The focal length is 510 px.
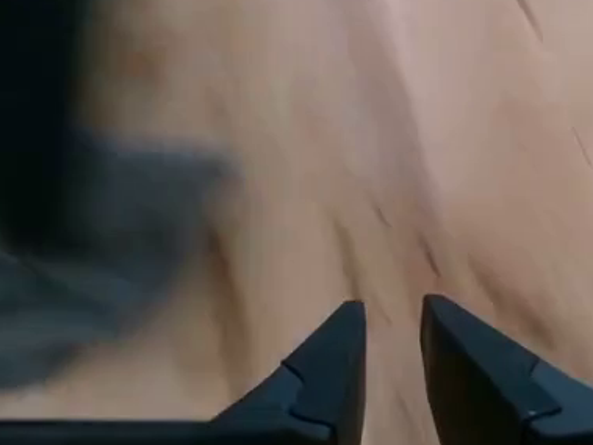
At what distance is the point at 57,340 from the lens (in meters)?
0.178

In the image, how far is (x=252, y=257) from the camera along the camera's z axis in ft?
0.562

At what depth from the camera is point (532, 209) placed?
5.83 inches

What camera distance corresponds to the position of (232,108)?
20.1cm

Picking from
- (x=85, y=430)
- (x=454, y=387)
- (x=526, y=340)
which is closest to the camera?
(x=85, y=430)

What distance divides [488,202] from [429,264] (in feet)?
0.089

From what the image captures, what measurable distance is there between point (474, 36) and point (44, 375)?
192 millimetres

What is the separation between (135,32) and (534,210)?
188mm

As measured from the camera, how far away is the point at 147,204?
0.190 metres

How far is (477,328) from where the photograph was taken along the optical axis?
84mm

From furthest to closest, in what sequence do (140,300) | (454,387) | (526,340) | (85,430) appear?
(140,300)
(526,340)
(454,387)
(85,430)

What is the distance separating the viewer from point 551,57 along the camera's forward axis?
6.66 inches

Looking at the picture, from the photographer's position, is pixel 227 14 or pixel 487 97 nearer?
pixel 487 97

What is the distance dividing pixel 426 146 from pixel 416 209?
0.078ft

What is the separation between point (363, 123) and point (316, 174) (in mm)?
26

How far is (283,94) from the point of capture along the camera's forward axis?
197mm

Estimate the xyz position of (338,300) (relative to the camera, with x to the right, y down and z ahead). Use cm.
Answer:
(1.3, 2.4, 15.6)

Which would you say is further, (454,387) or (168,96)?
(168,96)

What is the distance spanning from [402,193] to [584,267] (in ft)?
0.193

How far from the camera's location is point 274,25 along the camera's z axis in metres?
0.214

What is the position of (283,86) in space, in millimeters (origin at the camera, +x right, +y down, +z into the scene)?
(-4, -52, 199)

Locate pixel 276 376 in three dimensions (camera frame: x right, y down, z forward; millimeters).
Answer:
(-3, 21, 69)
